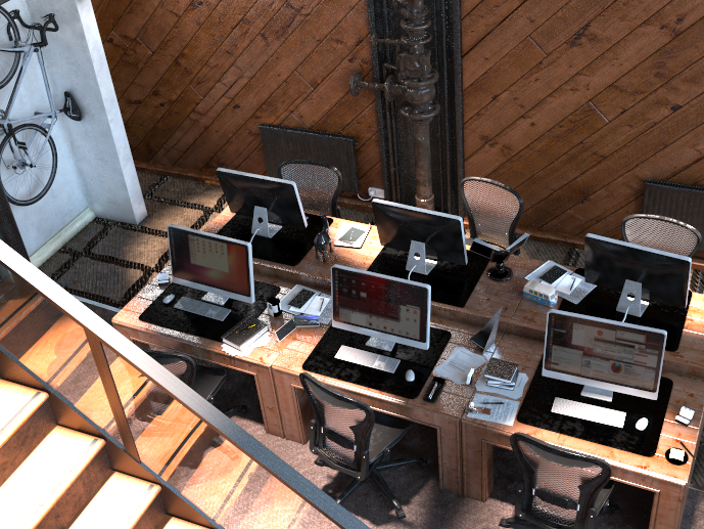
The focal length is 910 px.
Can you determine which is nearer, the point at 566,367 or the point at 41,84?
the point at 566,367

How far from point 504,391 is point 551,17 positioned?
3.07m

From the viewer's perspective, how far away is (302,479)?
13.0ft

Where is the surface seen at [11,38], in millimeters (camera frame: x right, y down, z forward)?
(-2927, -1947, 7867)

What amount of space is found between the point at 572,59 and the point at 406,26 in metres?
1.38

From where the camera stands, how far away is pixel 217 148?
936 centimetres

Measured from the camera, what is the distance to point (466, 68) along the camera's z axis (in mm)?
7603

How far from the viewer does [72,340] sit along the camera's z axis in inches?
158

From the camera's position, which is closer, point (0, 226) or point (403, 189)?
point (0, 226)

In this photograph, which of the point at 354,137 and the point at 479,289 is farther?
the point at 354,137

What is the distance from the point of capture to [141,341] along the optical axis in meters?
6.74

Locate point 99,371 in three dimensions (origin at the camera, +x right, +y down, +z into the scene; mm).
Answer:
(-1108, 470, 4059)

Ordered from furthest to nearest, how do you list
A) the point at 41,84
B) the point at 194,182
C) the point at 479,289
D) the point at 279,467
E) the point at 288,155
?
the point at 194,182
the point at 288,155
the point at 41,84
the point at 479,289
the point at 279,467

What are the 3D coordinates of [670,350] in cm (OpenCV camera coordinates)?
(212, 57, 595)

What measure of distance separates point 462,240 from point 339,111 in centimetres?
243

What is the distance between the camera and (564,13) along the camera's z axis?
6959mm

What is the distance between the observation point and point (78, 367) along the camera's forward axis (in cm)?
412

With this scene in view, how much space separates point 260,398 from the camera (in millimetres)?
6498

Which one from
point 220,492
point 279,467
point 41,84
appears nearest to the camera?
point 279,467

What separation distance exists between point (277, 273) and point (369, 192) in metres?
2.12

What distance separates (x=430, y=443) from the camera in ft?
21.3

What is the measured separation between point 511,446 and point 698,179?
3.33 meters

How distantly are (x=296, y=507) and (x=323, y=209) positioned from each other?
13.7 feet
